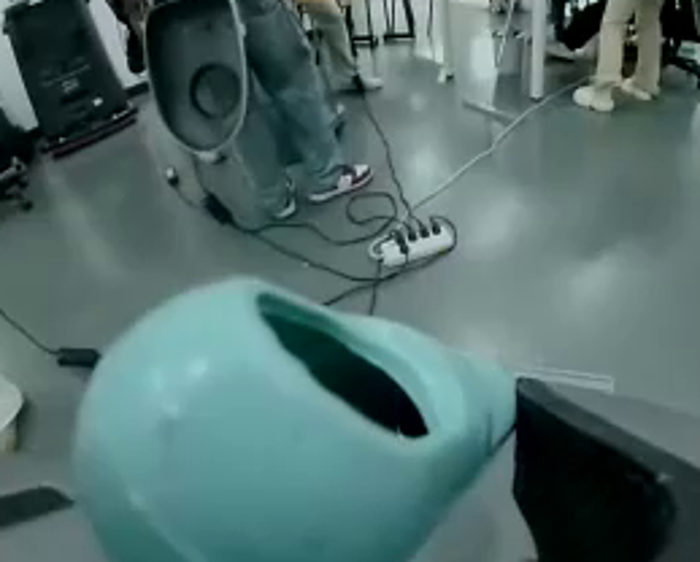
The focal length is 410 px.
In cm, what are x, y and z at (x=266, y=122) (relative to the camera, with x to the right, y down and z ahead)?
(-32.2, -55.0, 143.9)

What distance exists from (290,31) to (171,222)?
0.968m

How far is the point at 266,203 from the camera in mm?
1577

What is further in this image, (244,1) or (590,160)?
(590,160)

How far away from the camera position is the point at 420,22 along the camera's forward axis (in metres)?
3.500

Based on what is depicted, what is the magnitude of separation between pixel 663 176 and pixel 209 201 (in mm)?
1902

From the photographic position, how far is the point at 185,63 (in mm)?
1045

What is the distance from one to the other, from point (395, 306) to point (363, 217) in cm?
44.9

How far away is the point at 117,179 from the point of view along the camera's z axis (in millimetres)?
2207

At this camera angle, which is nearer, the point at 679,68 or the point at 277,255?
the point at 277,255

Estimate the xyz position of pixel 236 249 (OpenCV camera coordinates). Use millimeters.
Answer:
(-417, -105, 1559)

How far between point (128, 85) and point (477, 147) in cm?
305.4

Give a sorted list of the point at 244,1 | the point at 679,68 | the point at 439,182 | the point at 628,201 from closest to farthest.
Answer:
the point at 244,1
the point at 628,201
the point at 439,182
the point at 679,68

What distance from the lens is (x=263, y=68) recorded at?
1258 mm

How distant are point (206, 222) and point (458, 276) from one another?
1.062 meters

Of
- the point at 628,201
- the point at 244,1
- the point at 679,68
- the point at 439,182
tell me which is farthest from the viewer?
the point at 679,68

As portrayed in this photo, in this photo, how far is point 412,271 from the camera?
130.3 cm

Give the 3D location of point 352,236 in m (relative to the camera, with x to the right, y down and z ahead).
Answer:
(0.007, -0.155, 1.476)

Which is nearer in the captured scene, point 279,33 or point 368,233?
point 279,33

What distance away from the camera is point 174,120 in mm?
1098

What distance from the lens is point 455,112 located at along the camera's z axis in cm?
203.3

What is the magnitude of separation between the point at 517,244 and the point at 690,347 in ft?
2.059

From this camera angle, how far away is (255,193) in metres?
1.543
